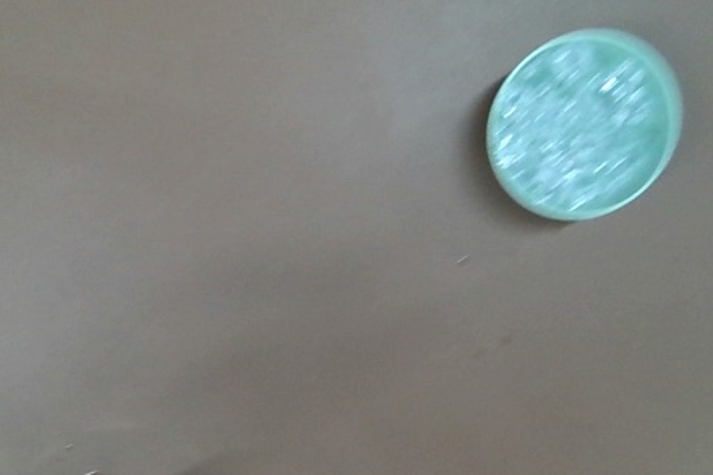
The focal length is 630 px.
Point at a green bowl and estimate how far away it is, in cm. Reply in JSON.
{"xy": [587, 115], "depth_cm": 47.6}
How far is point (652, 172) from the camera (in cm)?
46.4
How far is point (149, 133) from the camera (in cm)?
55.2
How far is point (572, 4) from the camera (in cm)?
49.5
